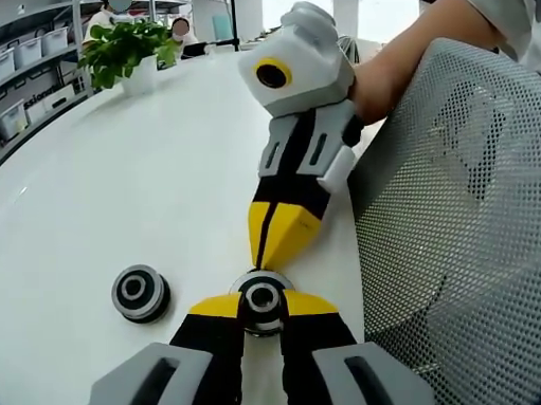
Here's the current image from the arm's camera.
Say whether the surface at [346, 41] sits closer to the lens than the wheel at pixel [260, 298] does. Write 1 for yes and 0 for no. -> 0
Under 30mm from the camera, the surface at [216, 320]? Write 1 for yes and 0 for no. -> 0
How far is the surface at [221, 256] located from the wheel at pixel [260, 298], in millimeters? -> 56mm
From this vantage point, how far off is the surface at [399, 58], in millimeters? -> 170mm
